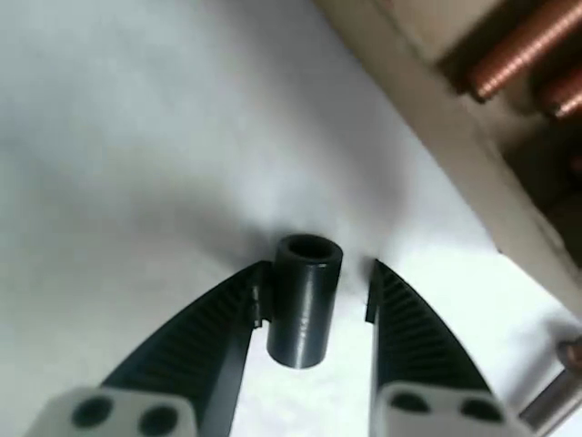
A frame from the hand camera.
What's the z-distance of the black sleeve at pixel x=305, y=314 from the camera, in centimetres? That's 12.2 centimetres.
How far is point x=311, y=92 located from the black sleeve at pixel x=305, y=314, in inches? Close to 2.5 inches.
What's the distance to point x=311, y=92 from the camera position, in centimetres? Estimated at 11.0 centimetres.
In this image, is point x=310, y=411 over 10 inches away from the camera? No.
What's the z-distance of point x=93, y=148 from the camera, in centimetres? Close to 11.6 centimetres.
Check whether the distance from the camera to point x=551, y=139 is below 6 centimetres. No.
